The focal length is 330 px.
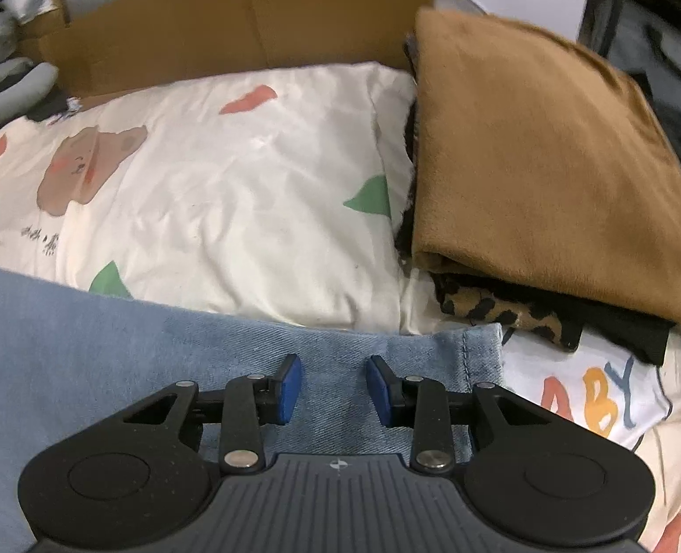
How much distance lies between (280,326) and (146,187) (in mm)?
195

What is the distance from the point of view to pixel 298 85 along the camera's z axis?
318 mm

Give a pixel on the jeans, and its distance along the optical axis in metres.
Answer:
[123, 340], 0.155 metres

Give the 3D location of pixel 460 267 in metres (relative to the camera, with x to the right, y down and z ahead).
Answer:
(0.056, -0.004, 0.146)

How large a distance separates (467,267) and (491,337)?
3.5 cm

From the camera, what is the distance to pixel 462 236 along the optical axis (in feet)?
0.438

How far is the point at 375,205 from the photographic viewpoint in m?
0.204

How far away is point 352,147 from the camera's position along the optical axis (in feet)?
0.807

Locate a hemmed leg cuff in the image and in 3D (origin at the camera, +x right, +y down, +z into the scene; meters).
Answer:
[480,358], at (0.060, 0.035, 0.127)

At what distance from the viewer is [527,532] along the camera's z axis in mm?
33

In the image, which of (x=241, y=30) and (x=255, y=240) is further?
(x=241, y=30)

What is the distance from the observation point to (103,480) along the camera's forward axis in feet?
0.134

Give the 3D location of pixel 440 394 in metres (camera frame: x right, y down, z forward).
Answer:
(0.029, 0.034, 0.087)

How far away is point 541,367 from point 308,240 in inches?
6.05

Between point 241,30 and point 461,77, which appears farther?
point 241,30

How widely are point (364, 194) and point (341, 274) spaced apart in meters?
0.064

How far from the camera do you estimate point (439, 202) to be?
0.449 feet

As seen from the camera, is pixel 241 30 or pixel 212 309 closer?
pixel 212 309

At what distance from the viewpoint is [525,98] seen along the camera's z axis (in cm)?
14.6
